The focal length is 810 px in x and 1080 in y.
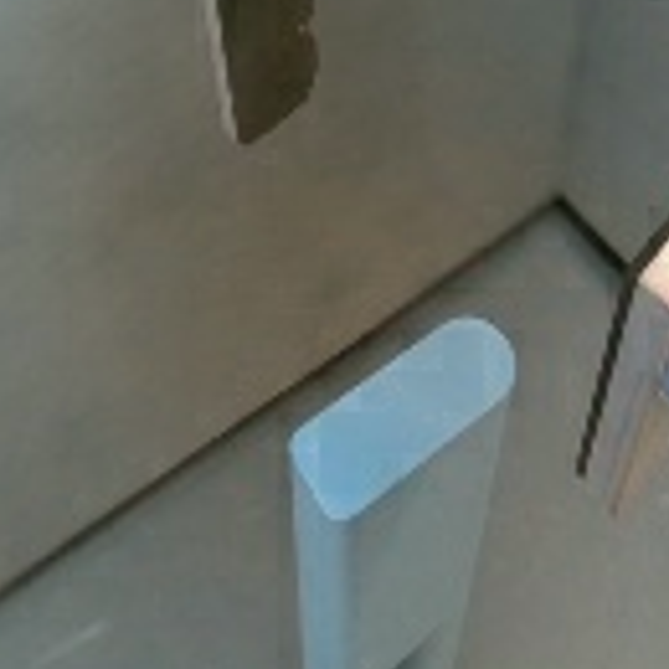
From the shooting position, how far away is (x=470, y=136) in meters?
0.388

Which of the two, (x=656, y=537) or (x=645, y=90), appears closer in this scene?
(x=656, y=537)

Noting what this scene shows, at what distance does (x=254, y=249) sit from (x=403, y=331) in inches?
3.10

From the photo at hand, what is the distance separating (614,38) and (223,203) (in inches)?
8.30

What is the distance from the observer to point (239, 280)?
342 mm

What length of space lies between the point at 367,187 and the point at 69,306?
5.26 inches

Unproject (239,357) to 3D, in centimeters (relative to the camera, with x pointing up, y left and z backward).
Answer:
(-0.8, 4.0, -34.3)

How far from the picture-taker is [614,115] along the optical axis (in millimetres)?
399

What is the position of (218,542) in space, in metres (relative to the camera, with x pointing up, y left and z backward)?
(-0.063, 0.046, -0.324)

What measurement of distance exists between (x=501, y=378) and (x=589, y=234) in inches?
10.15

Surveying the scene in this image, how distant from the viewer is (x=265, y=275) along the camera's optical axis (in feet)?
1.137

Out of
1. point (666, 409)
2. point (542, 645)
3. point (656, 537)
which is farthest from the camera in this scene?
point (656, 537)

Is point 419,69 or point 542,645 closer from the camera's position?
point 542,645

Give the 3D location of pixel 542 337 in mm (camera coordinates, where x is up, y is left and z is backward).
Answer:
(-1, -99, -377)

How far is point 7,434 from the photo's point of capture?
306 mm

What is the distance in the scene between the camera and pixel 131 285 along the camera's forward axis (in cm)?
32.3

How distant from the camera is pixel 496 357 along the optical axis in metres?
0.176

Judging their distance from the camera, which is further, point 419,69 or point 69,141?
point 419,69

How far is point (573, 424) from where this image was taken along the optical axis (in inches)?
13.81

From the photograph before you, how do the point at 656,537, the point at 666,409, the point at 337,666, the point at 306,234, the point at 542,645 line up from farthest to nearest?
the point at 306,234 → the point at 656,537 → the point at 542,645 → the point at 337,666 → the point at 666,409

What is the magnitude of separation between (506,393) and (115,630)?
0.638ft

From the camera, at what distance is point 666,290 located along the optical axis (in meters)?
0.109

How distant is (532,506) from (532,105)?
0.158 metres
